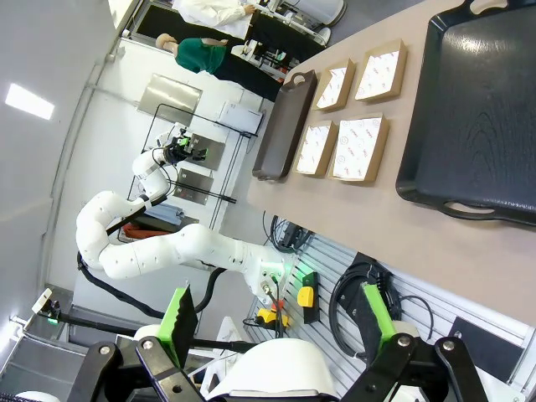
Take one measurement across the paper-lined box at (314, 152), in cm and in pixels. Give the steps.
True span ≈ 14.5 cm
Edges: (307, 174), (324, 122)
Span in the image = √((324 - 307)² + (174 - 122)²) = 55 px
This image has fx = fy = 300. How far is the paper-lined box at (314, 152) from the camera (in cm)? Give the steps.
Distance from the camera = focal length × true span / span in the image = 300 × 14.5 / 55 = 79.1 cm
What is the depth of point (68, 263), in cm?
364.4
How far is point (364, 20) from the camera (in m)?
2.34
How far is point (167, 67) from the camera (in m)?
3.96
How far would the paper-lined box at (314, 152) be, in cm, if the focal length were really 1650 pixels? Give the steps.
Distance from the camera = focal length × true span / span in the image = 1650 × 14.5 / 55 = 435.0 cm
